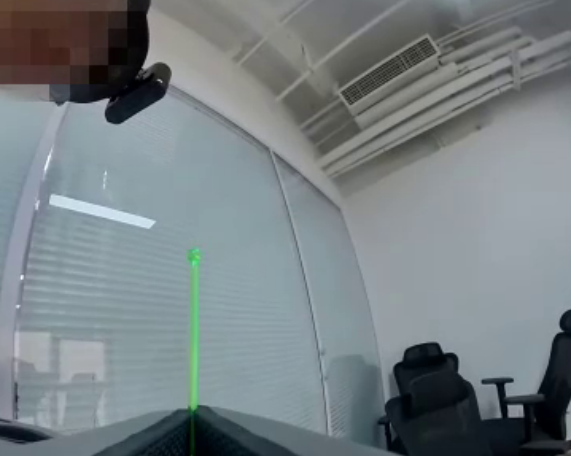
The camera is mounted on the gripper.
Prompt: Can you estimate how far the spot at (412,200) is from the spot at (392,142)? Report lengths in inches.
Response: About 21.0 inches

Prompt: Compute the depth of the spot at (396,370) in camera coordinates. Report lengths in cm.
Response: About 177.6 centimeters

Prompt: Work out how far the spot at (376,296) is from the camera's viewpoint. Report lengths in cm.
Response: About 213.4 centimeters

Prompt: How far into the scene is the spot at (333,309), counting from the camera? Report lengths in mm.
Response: About 1283 millimeters

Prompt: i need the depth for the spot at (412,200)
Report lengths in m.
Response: About 2.276 meters

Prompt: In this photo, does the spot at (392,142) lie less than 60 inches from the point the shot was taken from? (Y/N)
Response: N

